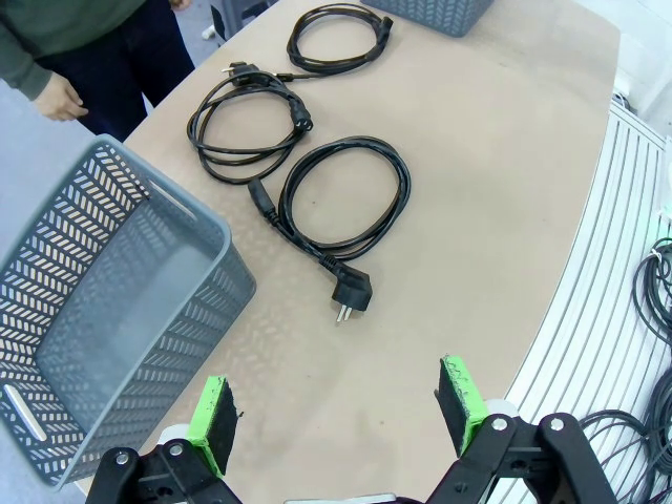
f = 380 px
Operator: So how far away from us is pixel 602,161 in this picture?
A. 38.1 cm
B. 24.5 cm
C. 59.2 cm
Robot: C
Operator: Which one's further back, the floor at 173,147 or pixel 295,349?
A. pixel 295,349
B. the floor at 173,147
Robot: B
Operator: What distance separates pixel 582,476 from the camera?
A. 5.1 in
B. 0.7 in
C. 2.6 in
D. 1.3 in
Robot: C
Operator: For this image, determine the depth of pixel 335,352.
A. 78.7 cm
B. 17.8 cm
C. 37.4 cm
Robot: C
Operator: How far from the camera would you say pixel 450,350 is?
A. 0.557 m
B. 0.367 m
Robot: B
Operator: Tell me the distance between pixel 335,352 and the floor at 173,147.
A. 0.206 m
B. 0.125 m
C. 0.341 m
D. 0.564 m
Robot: C
